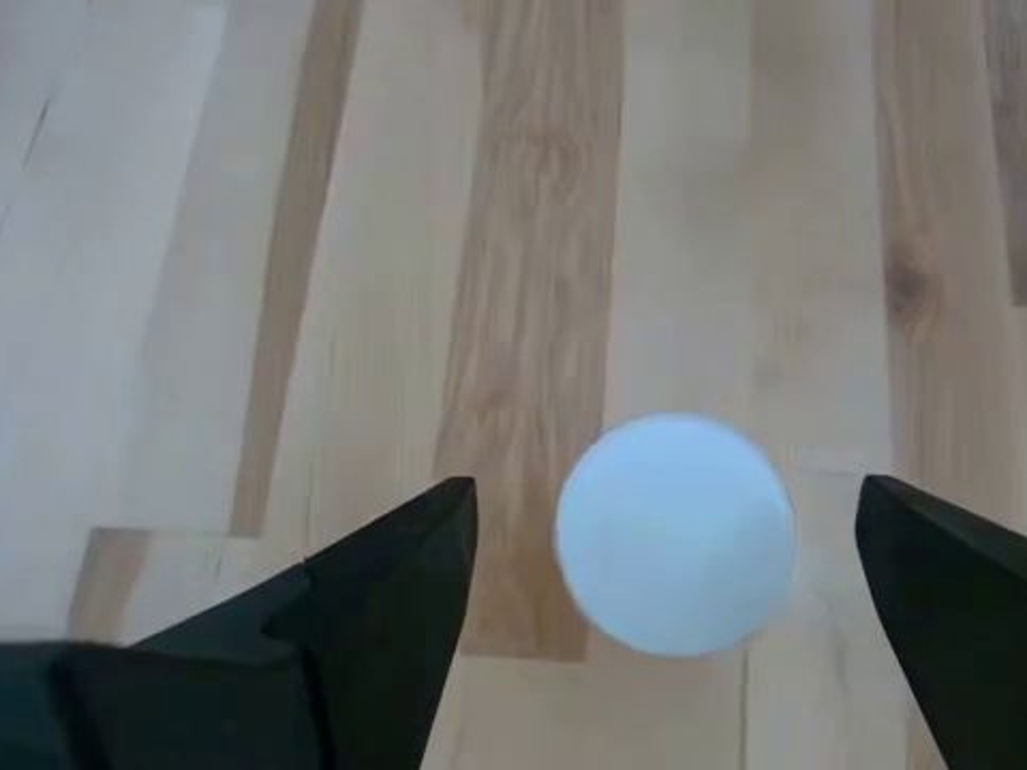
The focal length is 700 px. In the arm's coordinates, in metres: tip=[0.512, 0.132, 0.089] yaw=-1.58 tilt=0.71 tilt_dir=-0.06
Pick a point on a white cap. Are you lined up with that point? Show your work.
White cap: at (679, 529)
Going straight down, the gripper lands at: (660, 531)
Gap right in the picture ≈ 0.004 m
Gap up in the picture ≈ 0.001 m
Picture right, in the arm's axes = (cos(yaw), sin(yaw)) = (cos(-1.58), sin(-1.58)) = (-0.009, -1.000)
Picture up, in the arm's axes = (-sin(yaw), cos(yaw)) = (1.000, -0.009)
Move = gap right * picture right + gap up * picture up = 0.004 * (-0.009, -1.000) + 0.001 * (1.000, -0.009) = (0.001, -0.004) m
New position = tip + move = (0.512, 0.132) + (0.001, -0.004) = (0.513, 0.128) m
Distance to move = sqrt(0.001^2 + (-0.004)^2) = 0.004 m
Lined up (within 0.02 m)? 0.004 < 0.02, so yes
